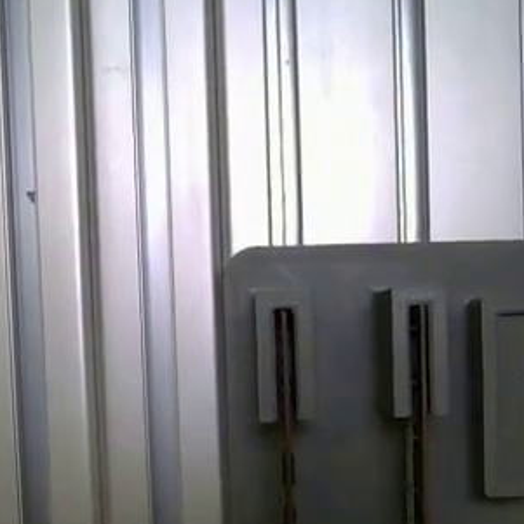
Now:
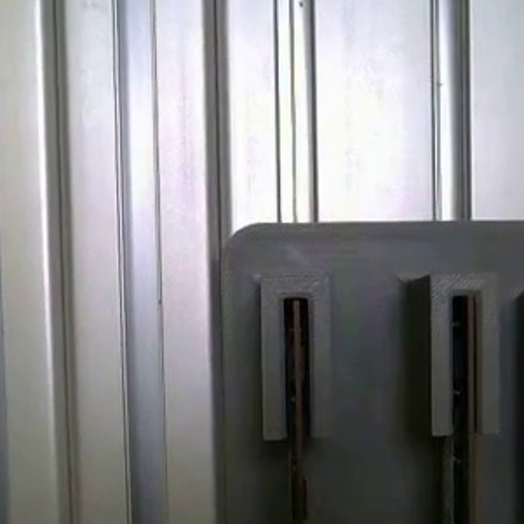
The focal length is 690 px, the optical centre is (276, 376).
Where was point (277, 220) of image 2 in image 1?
[269, 242]
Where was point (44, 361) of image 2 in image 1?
[78, 362]
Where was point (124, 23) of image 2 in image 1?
[140, 82]
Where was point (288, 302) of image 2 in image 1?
[277, 311]
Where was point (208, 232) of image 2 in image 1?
[212, 252]
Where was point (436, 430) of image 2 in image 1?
[397, 413]
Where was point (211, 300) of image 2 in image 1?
[215, 310]
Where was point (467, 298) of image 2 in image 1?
[420, 307]
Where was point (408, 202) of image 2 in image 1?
[377, 227]
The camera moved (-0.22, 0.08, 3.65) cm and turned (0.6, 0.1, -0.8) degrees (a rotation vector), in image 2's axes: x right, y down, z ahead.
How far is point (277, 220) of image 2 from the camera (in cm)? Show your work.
Match in image 1: (269, 242)
Lens distortion: small
Without the rotation = (269, 242) rotated by (-0.6, -0.1, 0.8) degrees = (270, 249)
Disparity in y = 249 - 220 = 29 px
Pixels from centre = 249 - 376 = -127 px
Depth = (focal length · move down - pixels from centre · move ahead) / disparity = (690 · 0.08 - (-127) · 3.65) / 29 = (55.2 - (-463.55)) / 29 = 518.75 / 29 = 17.9 cm
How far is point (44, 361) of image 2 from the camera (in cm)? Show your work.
Match in image 1: (78, 362)
Lens distortion: small
Without the rotation = (78, 362) rotated by (-0.6, -0.1, 0.8) degrees = (77, 366)
Disparity in x = 77 - 44 = 33 px
Pixels from centre = 77 - 276 = -199 px
Depth = (focal length · move right - pixels from centre · move ahead) / disparity = (690 · (-0.22) - (-199) · 3.65) / 33 = (-151.8 - (-726.35)) / 33 = 574.55 / 33 = 17.4 cm
